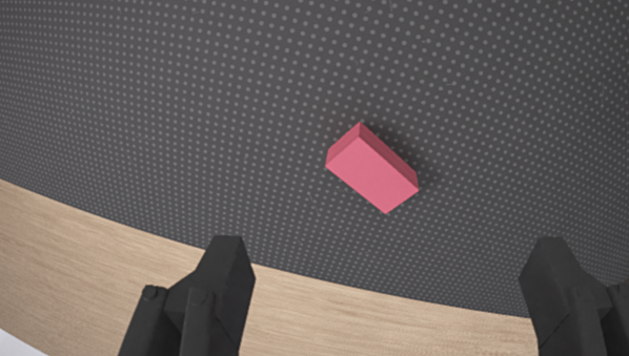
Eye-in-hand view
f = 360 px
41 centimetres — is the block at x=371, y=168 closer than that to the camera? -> yes
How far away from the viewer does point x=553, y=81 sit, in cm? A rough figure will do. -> approx. 25 centimetres
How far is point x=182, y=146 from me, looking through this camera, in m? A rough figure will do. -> approx. 0.35 metres
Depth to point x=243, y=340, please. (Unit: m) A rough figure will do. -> approx. 2.00 metres
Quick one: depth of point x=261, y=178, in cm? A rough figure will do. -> approx. 36 centimetres
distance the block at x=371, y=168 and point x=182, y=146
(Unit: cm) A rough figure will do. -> approx. 19 centimetres
